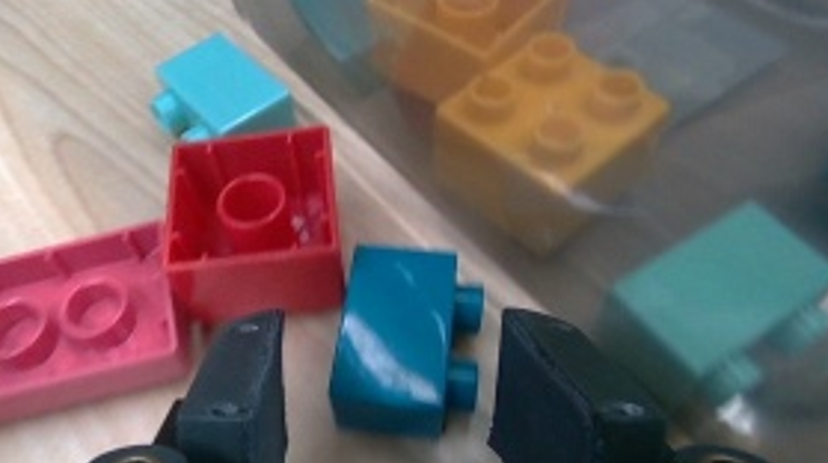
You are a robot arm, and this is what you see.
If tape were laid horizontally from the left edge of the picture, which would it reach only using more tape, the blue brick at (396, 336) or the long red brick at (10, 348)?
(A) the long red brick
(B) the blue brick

B

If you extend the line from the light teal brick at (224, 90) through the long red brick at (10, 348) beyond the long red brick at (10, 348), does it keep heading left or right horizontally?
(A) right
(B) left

B

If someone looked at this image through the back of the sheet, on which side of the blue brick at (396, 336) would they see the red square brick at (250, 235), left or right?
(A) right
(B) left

A

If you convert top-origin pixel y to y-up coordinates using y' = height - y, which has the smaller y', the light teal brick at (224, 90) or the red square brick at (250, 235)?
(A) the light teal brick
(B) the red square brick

B

